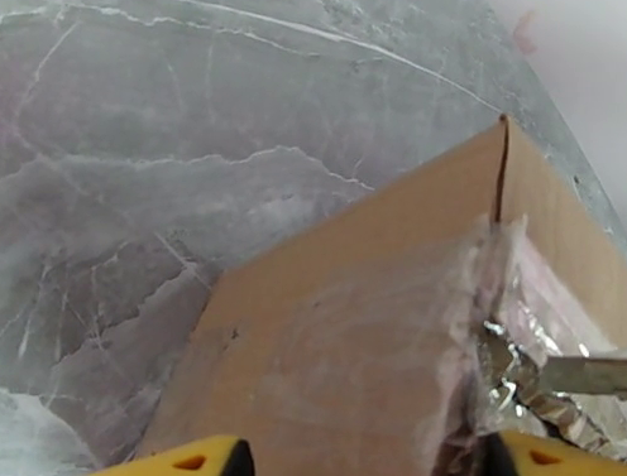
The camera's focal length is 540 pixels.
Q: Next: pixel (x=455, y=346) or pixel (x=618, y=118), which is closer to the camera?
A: pixel (x=455, y=346)
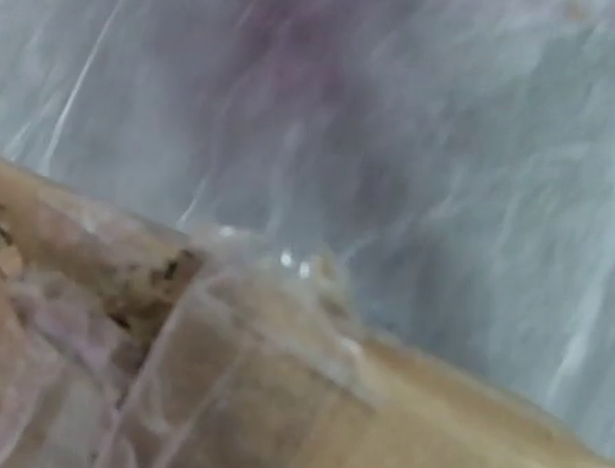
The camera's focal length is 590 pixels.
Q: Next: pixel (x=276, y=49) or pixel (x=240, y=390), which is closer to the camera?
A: pixel (x=240, y=390)
